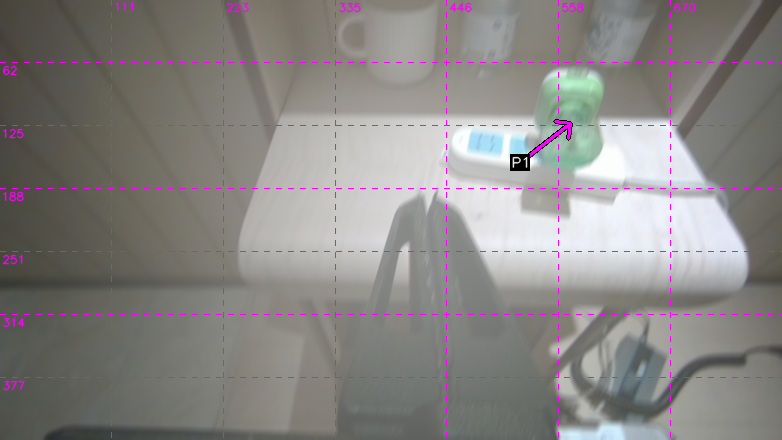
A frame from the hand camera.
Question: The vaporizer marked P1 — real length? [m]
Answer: About 0.083 m

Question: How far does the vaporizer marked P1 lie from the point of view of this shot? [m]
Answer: About 0.326 m

